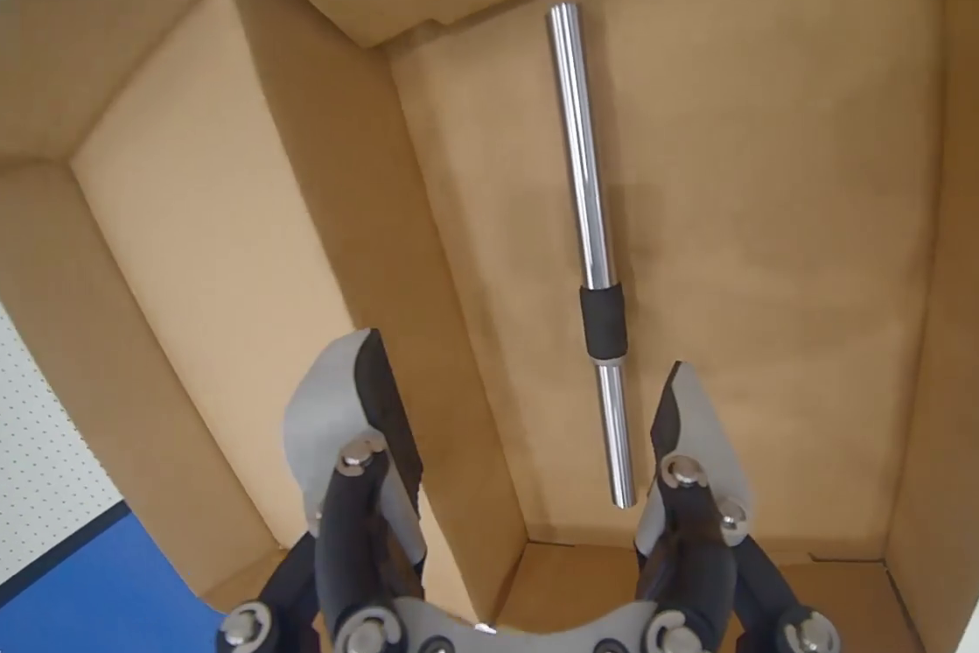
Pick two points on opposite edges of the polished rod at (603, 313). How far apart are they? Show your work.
Real span ≈ 21.7 cm
Opposite edges: (567, 3), (626, 508)
Apparent span = √((626 − 567)² + (508 − 3)²) = 508 px
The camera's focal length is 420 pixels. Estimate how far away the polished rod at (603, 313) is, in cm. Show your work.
Distance from the camera = focal length × real span / apparent span = 420 × 21.7 / 508 = 17.9 cm
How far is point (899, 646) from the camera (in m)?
0.157
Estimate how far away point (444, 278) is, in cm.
21.2
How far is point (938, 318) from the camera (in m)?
0.141
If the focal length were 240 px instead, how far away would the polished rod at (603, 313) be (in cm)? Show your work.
Distance from the camera = focal length × real span / apparent span = 240 × 21.7 / 508 = 10.3 cm
